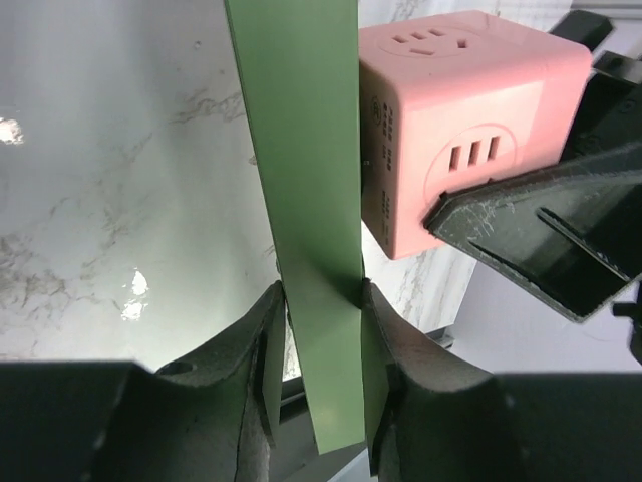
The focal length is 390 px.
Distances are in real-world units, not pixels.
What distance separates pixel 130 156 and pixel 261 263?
98 millimetres

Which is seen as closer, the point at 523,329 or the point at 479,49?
the point at 479,49

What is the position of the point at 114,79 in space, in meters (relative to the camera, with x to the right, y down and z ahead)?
(-0.069, -0.053, 0.127)

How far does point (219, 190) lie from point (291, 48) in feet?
0.339

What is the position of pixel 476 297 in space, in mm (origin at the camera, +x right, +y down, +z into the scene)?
(318, 117, 830)

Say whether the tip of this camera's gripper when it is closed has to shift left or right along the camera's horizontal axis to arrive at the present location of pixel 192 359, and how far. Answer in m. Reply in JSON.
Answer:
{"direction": "left", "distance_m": 0.025}

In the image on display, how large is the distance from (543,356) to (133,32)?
85.7 cm

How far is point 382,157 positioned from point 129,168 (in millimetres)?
91

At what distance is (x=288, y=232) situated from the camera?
110mm

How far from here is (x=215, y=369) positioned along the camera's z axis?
72 mm

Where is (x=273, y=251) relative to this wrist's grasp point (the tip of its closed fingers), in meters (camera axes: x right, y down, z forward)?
(-0.029, -0.013, 0.078)

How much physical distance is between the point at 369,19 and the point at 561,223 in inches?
6.63

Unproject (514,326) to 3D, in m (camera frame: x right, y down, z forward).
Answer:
(0.382, 0.172, 0.798)

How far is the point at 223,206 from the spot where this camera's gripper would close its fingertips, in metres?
0.068

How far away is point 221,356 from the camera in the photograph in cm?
8.0

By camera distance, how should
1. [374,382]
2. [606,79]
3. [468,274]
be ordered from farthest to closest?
1. [468,274]
2. [606,79]
3. [374,382]

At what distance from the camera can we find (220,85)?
6.35 inches

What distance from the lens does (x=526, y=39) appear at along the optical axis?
0.370 ft

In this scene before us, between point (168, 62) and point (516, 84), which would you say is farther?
point (168, 62)

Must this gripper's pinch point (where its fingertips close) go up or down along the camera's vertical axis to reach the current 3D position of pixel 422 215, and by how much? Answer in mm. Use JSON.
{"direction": "up", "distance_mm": 27}

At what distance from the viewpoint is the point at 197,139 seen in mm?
160

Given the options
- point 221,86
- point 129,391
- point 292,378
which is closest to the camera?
point 129,391

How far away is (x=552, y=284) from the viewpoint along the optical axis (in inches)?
5.86

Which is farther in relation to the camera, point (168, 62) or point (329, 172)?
point (168, 62)

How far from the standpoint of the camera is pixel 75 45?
0.115 meters

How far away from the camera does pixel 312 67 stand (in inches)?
3.51

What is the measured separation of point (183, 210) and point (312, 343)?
8.0 centimetres
